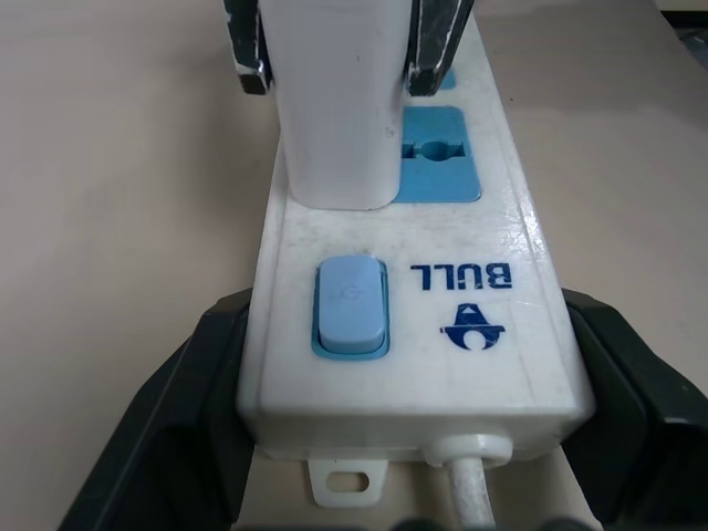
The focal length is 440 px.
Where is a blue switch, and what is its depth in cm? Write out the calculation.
Location: (351, 304)
Edges: (351, 256), (351, 360)
Span in pixels = 360 - 256 = 104 px
Actual span ≈ 1.8 cm
Depth = focal length * actual span / span in pixels = 440 * 1.8 / 104 = 7.6 cm
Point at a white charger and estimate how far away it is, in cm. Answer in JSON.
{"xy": [332, 110], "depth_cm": 7.2}
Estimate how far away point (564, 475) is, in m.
0.09
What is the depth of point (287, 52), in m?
0.06
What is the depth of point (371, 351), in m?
0.07
